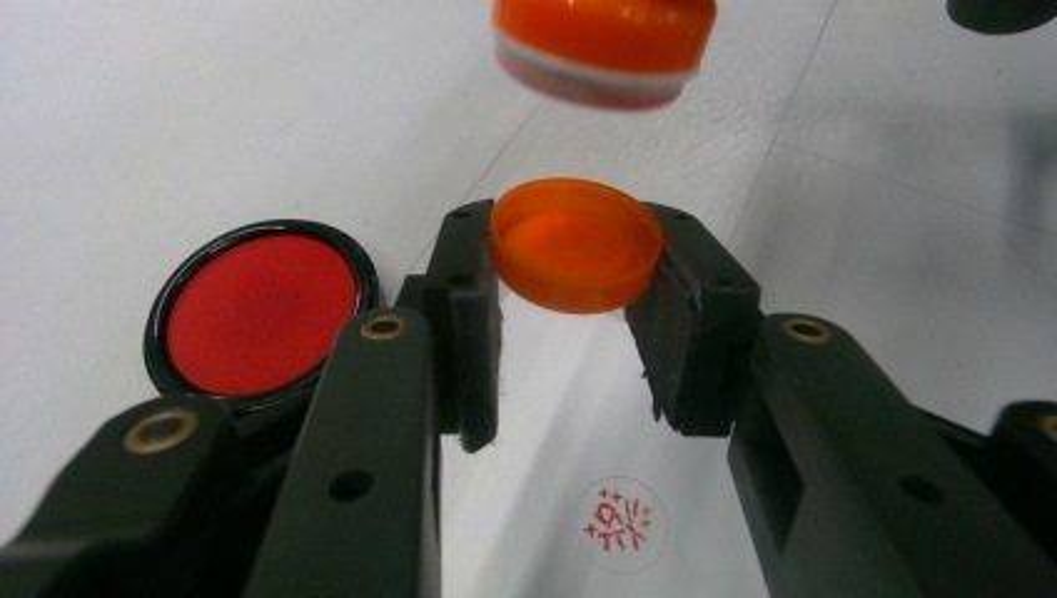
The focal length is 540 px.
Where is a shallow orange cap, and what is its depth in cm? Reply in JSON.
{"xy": [577, 237], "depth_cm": 8.2}
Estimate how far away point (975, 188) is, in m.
0.200
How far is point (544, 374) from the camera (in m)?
0.163
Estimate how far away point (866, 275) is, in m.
0.180
